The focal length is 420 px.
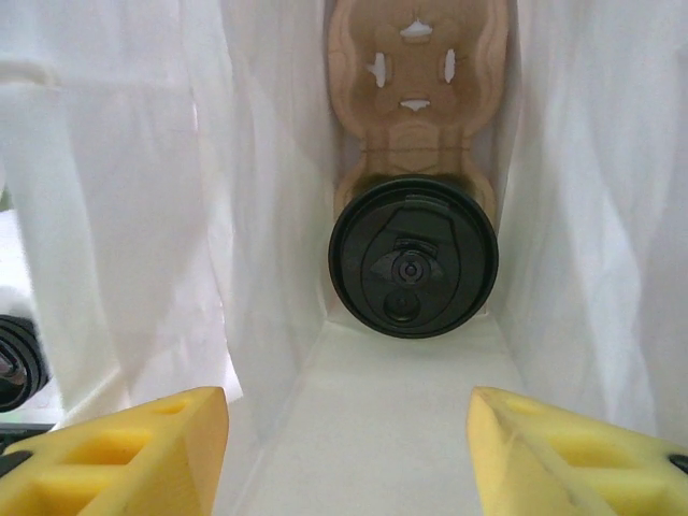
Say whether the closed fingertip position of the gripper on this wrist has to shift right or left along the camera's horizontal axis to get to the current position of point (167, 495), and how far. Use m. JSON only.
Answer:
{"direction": "left", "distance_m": 0.029}

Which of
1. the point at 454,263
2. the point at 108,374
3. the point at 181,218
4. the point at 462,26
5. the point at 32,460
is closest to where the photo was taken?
the point at 32,460

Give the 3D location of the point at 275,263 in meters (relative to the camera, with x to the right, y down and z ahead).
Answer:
(-0.030, 0.003, 0.192)

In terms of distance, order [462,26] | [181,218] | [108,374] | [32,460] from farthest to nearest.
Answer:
[462,26], [181,218], [108,374], [32,460]

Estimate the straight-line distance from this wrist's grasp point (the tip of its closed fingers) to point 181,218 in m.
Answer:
0.07

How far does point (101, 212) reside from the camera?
88 millimetres

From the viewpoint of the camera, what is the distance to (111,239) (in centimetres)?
9.2

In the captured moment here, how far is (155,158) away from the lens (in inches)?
4.12

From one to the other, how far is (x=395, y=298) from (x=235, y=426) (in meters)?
0.11

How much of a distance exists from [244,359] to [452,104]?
220mm

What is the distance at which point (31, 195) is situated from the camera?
0.252 feet

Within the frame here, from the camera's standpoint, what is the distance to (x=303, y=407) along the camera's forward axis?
18.7cm

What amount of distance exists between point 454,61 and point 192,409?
0.28 m

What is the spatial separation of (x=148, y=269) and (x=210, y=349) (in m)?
0.04

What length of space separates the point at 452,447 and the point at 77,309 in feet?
0.44

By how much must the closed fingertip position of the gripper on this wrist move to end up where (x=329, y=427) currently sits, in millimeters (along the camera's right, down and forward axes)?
(-6, 36, 79)

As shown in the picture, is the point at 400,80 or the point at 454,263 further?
the point at 400,80

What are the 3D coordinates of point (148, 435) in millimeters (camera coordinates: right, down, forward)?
(-32, 30, 70)

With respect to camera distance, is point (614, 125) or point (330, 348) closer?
point (614, 125)

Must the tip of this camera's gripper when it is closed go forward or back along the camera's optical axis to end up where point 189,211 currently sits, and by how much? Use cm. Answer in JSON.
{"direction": "forward", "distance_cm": 2.6}

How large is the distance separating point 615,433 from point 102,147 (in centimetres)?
11.1

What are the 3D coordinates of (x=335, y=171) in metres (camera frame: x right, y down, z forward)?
(-0.004, -0.061, 0.299)

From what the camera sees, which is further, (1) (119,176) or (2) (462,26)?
(2) (462,26)

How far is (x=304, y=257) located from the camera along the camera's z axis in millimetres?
233

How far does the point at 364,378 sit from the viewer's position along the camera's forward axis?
207 mm

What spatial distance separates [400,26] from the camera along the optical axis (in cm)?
28.8

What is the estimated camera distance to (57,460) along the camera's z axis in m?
0.06
